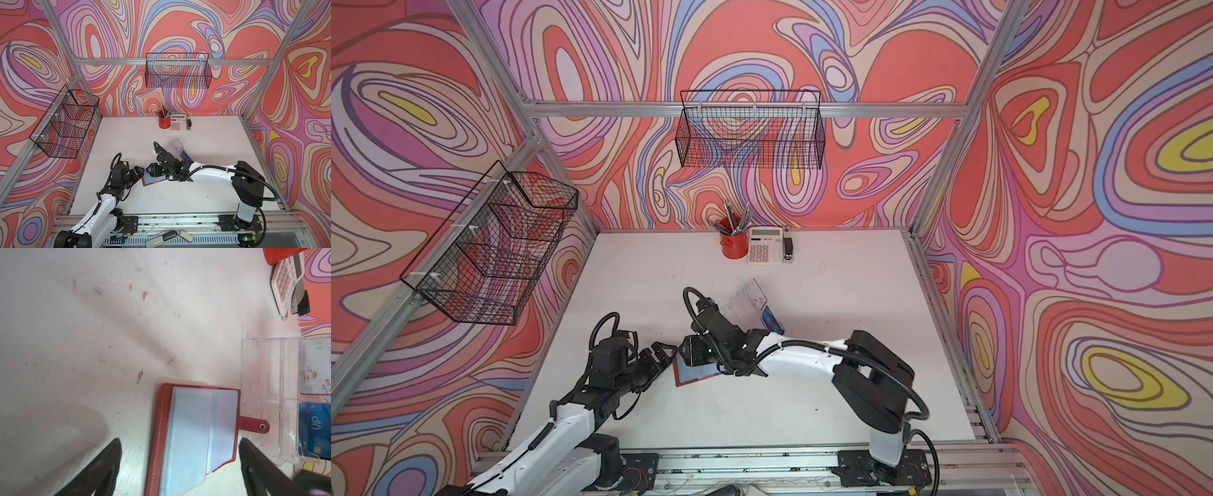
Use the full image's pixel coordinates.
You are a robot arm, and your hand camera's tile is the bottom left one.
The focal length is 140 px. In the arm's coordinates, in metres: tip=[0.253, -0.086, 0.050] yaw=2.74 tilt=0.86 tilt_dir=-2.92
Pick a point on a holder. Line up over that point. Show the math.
Holder: at (195, 435)
Where the gripper would land: (145, 428)
Gap right in the picture ~ 0.060 m
Gap up in the picture ~ -0.023 m
Picture right, in the arm's axes = (cos(yaw), sin(yaw)) = (cos(2.74), sin(2.74)) = (-0.920, 0.391)
Picture up, in the arm's axes = (-sin(yaw), cos(yaw)) = (-0.391, -0.920)
Move = gap right * picture right + gap up * picture up = 0.060 * (-0.920, 0.391) + (-0.023) * (-0.391, -0.920) = (-0.046, 0.045) m
Target = tip + move = (0.253, -0.086) + (-0.046, 0.045) = (0.207, -0.041) m
Length of the move = sqrt((-0.046)**2 + 0.045**2) = 0.064 m
Lined up to begin with (within 0.02 m)? 0.064 >= 0.02, so no
